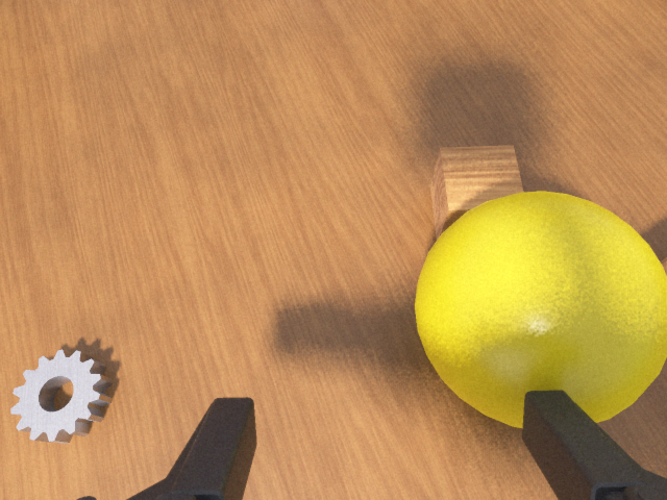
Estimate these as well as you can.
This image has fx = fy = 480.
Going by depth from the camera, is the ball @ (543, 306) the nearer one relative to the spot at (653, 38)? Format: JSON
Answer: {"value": true}
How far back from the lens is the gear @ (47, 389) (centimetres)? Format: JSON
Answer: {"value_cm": 17.3}
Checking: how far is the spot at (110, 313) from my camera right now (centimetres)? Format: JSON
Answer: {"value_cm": 19.1}
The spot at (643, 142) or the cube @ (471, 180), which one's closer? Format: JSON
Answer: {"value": "cube @ (471, 180)"}
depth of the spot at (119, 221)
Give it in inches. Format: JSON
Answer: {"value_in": 8.2}
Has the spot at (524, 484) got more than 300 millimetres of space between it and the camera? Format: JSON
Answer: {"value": false}
